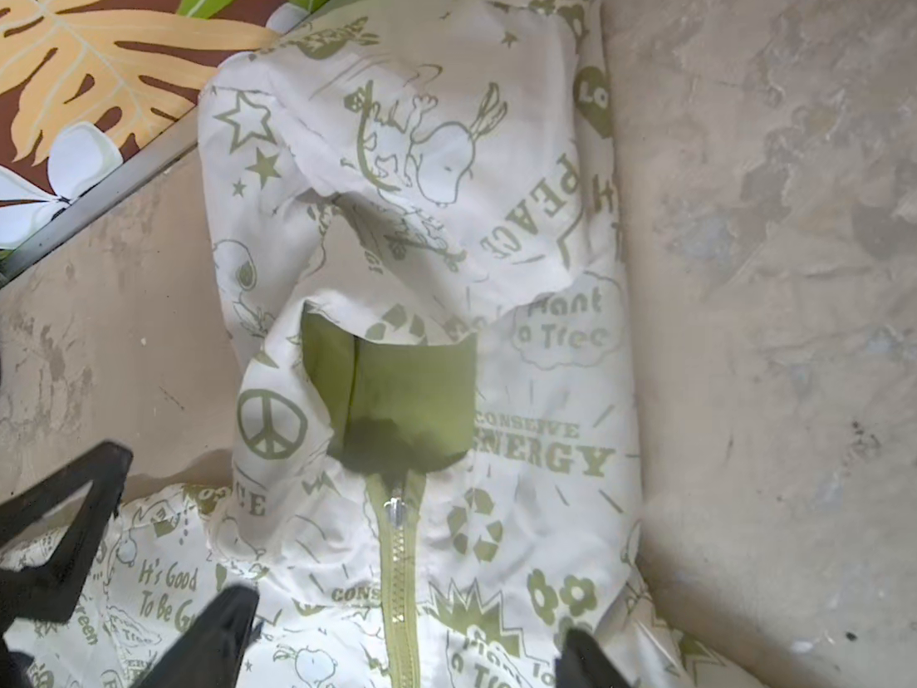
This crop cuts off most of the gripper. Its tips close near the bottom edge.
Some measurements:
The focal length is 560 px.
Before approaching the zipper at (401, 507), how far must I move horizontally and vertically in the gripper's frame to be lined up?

Shift 4 mm to the right and 93 mm down.

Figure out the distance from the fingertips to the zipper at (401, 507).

169 mm, roughly.

